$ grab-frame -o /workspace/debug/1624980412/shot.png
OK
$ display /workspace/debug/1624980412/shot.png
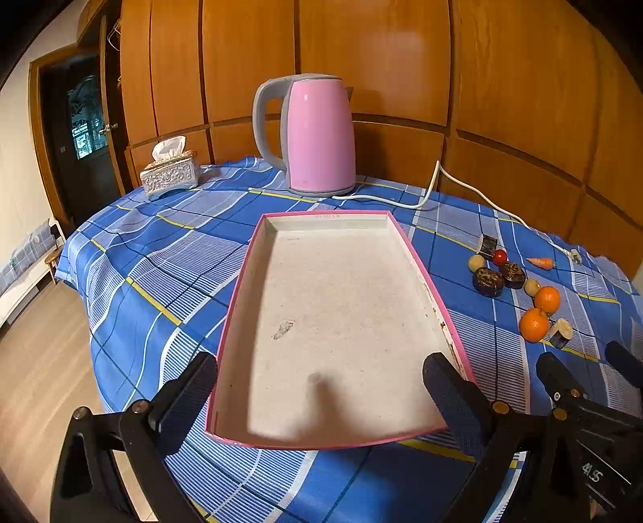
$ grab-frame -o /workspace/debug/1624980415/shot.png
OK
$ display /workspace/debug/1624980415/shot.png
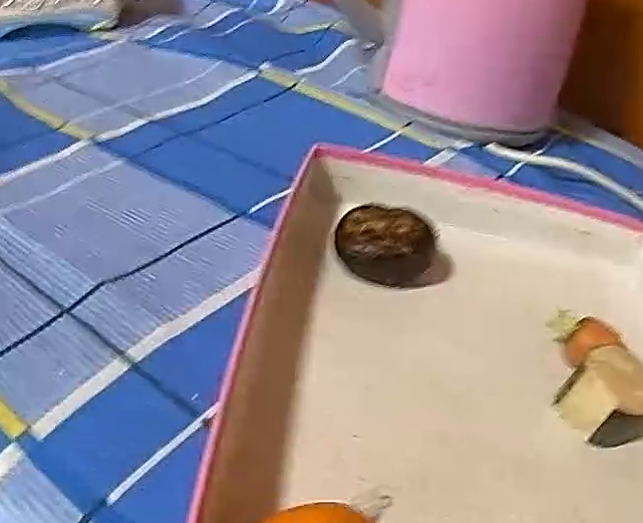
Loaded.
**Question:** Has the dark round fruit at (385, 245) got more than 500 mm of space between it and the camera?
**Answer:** No.

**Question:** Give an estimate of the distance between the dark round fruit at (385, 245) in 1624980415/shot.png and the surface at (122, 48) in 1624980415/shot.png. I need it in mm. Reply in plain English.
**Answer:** The actual distance between the dark round fruit at (385, 245) in 1624980415/shot.png and the surface at (122, 48) in 1624980415/shot.png is close to 384 mm.

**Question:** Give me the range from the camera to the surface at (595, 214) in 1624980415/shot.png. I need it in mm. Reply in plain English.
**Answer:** In camera coordinates, the surface at (595, 214) in 1624980415/shot.png has a depth of 294 mm.

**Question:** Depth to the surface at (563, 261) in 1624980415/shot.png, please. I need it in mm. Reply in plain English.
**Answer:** Along the camera's viewing axis, the surface at (563, 261) in 1624980415/shot.png is 297 mm out.

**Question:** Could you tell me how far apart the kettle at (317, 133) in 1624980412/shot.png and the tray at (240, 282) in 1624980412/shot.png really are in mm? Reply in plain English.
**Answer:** The distance separating the kettle at (317, 133) in 1624980412/shot.png and the tray at (240, 282) in 1624980412/shot.png is roughly 295 mm.

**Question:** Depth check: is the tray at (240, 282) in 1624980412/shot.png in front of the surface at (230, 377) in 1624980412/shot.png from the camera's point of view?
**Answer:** No.

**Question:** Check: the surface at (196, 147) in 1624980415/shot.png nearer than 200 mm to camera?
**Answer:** No.

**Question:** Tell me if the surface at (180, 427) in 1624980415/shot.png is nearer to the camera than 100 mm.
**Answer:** No.

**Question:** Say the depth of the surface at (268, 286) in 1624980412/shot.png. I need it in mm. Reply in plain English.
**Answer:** In camera coordinates, the surface at (268, 286) in 1624980412/shot.png has a depth of 260 mm.

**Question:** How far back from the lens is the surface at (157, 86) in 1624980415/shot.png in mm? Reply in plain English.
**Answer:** Seen from the camera, the surface at (157, 86) in 1624980415/shot.png lies at a depth of 435 mm.

